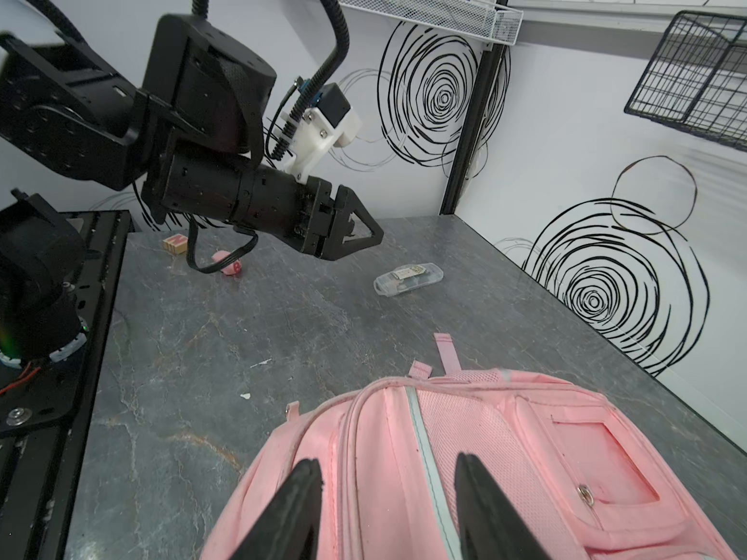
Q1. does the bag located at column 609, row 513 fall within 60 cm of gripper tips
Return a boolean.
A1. True

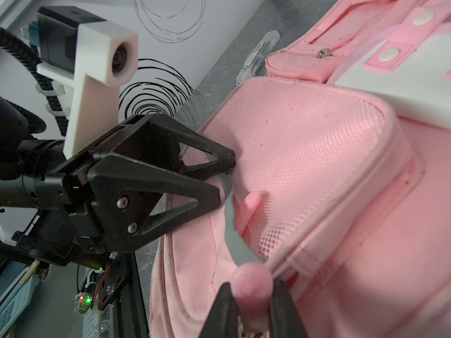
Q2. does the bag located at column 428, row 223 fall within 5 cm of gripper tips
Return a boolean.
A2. False

